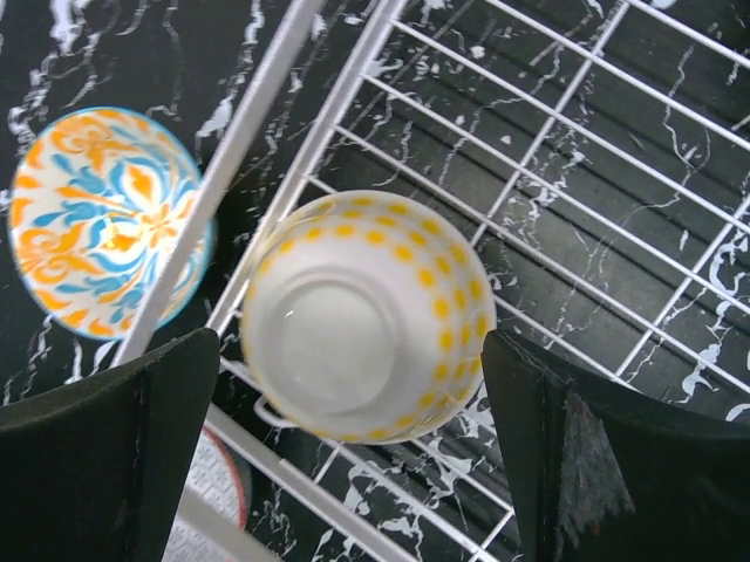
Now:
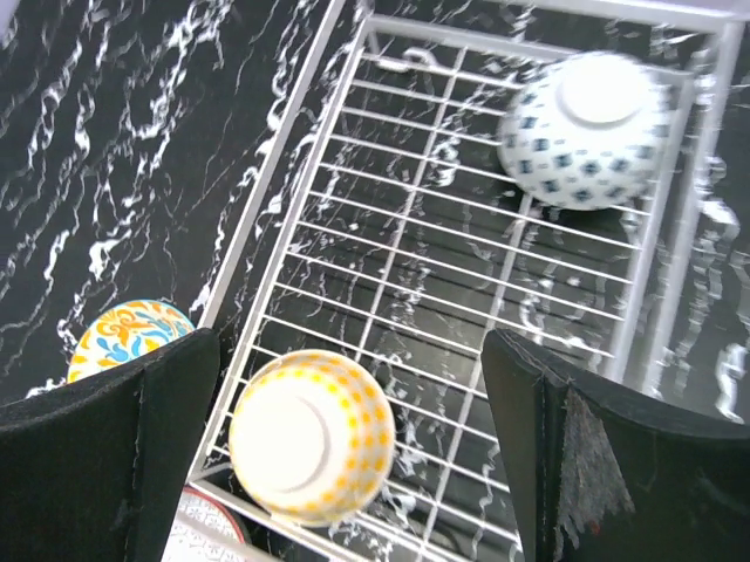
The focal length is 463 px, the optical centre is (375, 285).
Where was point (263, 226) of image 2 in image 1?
[327, 18]
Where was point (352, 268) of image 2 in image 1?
[459, 124]
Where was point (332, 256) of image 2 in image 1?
[430, 97]
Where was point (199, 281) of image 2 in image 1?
[216, 92]
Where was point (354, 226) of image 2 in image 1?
[478, 51]
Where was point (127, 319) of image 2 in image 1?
[98, 133]
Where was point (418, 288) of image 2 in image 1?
[558, 183]
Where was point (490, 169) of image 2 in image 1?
out of view
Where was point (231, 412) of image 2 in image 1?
[243, 296]
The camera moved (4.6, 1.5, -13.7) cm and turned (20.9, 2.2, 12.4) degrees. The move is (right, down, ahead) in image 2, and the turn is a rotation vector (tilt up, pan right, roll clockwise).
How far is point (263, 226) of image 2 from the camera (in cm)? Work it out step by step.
Same point in image 1: (327, 18)
Lens distortion: small
Corrected for the turn = (327, 18) rotated by (-20.9, -2.2, -12.4) degrees = (283, 225)
Disparity in x = 283 - 263 = 20 px
Pixels from centre = 283 - 375 = -92 px
Depth = (focal length * move right - pixels from centre * move ahead) / disparity = (463 * 4.6 - (-92) * (-13.7)) / 20 = (2129.8 - 1260.4) / 20 = 869.4 / 20 = 43.5 cm
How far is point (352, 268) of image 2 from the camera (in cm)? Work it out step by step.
Same point in image 1: (459, 124)
Lens distortion: small
Corrected for the turn = (459, 124) rotated by (-20.9, -2.2, -12.4) degrees = (420, 287)
Disparity in x = 420 - 352 = 68 px
Pixels from centre = 420 - 375 = 45 px
Depth = (focal length * move right - pixels from centre * move ahead) / disparity = (463 * 4.6 - 45 * (-13.7)) / 68 = (2129.8 - (-616.5)) / 68 = 2746.3 / 68 = 40.4 cm
